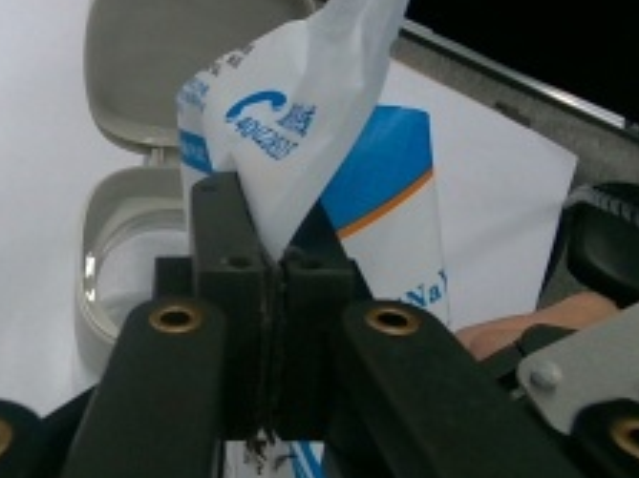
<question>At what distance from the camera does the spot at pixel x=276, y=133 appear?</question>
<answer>12 cm, roughly.</answer>
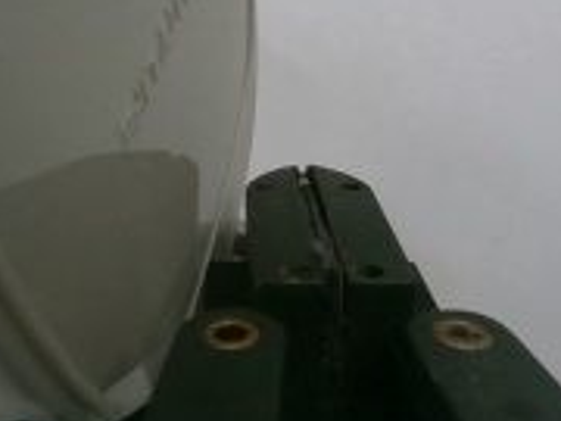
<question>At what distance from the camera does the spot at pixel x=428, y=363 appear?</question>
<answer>7 cm, roughly.</answer>
